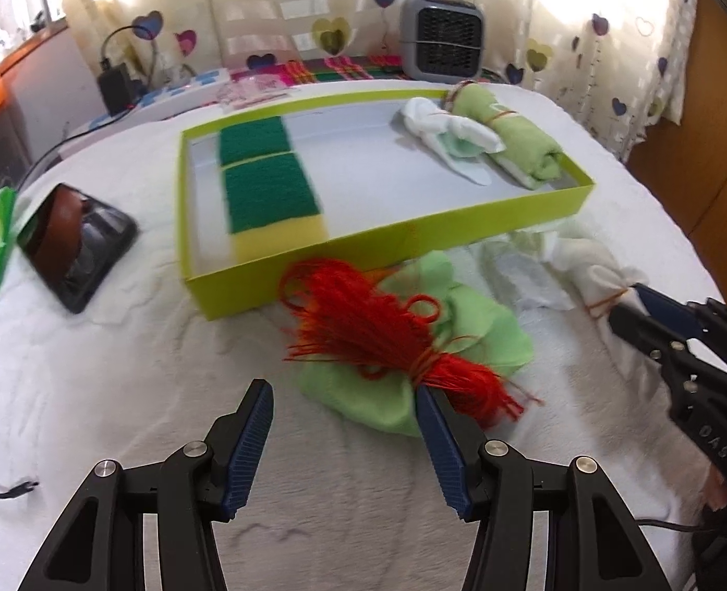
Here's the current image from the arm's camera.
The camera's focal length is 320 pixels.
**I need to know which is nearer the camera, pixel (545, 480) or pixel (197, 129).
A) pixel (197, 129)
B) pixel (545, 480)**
B

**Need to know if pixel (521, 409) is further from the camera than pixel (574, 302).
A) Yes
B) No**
B

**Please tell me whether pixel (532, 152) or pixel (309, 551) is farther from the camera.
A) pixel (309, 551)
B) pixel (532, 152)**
B

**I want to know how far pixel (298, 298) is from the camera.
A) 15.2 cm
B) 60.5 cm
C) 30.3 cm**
A

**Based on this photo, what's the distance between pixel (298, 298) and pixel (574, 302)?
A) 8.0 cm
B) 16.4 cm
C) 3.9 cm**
B

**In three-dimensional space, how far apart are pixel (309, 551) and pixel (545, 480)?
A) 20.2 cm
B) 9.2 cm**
B

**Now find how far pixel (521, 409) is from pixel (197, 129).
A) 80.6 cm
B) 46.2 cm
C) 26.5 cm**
C

